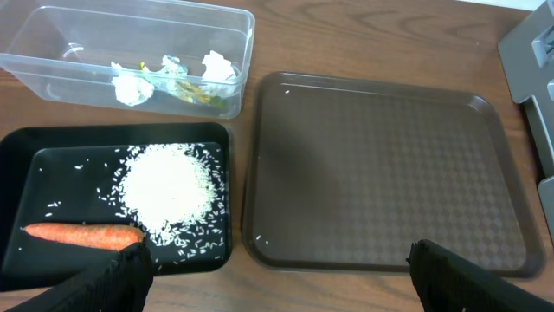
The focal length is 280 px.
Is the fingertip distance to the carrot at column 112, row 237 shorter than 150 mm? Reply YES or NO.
NO
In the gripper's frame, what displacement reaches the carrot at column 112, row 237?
189 mm to the left, 150 mm down, 173 mm forward
